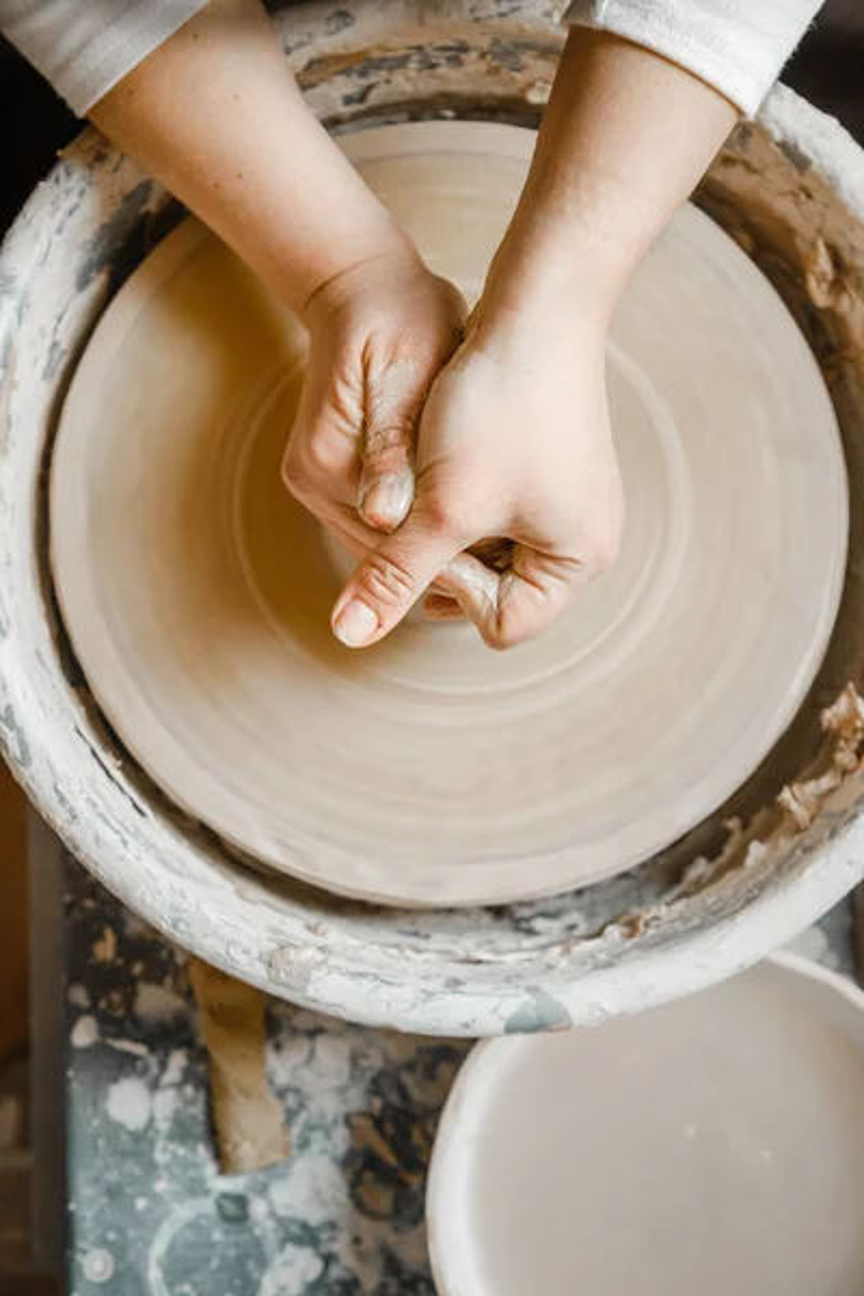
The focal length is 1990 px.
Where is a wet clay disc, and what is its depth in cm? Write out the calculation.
Pixel: (433, 694)
Opposite edges: (57, 564), (841, 577)
Size in the image = sqrt((841 - 57)**2 + (577 - 564)**2) = 784 px
True size ~ 30.4 cm
Depth = focal length * true size / size in the image = 1990 * 30.4 / 784 = 77.2 cm
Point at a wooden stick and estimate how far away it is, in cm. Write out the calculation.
Pixel: (238, 1072)
Opposite edges: (214, 968), (258, 1169)
Size in the image = sqrt((258 - 214)**2 + (1169 - 968)**2) = 206 px
True size ~ 8.8 cm
Depth = focal length * true size / size in the image = 1990 * 8.8 / 206 = 85.0 cm
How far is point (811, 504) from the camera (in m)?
0.774
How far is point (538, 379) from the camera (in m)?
0.664
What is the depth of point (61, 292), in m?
0.767
